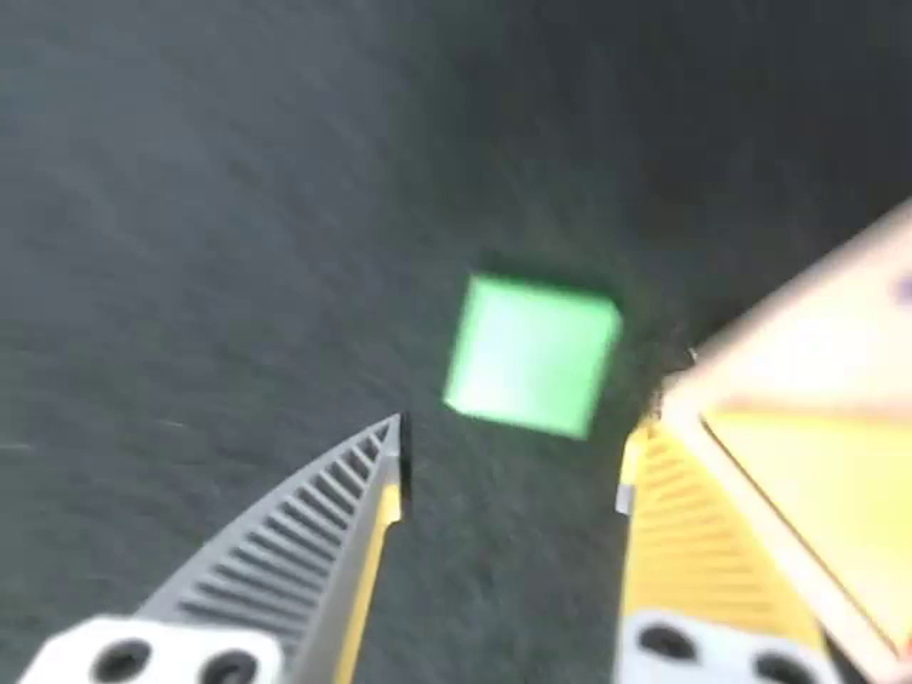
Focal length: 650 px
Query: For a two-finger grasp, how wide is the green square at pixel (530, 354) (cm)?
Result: Something like 3.8 centimeters.
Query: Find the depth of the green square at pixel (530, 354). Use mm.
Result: It's 162 millimeters away.
